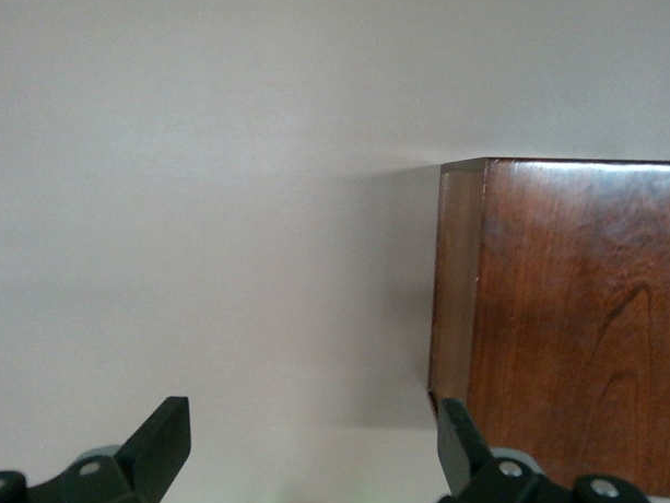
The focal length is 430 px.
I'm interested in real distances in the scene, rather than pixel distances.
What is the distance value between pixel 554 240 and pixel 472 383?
161 mm

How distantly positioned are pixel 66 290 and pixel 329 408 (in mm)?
445

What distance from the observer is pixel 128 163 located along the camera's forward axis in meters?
0.612

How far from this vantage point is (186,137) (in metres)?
0.602

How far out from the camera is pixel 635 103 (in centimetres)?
56.5

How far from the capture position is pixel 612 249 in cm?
39.1

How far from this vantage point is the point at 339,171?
1.967 ft

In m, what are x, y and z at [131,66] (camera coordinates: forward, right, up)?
(0.590, -0.281, 0.256)

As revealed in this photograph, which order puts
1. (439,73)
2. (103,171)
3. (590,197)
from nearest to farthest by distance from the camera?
(590,197)
(439,73)
(103,171)

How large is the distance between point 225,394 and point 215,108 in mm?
429

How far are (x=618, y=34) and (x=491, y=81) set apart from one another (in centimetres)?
17.1

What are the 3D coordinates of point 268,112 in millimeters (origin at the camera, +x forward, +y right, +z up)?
(591, -92, 193)

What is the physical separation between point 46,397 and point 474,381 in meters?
0.668

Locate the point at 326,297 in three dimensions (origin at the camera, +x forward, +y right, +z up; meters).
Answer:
(0.630, -0.013, -0.069)

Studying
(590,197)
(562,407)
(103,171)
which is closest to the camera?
(590,197)

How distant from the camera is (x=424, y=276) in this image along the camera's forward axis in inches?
24.27

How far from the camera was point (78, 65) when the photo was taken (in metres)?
0.593

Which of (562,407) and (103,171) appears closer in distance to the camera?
(562,407)

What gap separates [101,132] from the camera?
0.607 metres

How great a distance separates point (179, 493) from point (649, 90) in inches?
36.63

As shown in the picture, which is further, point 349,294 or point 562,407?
point 349,294

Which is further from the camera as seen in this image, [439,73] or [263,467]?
[263,467]

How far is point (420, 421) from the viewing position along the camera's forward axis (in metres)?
0.654
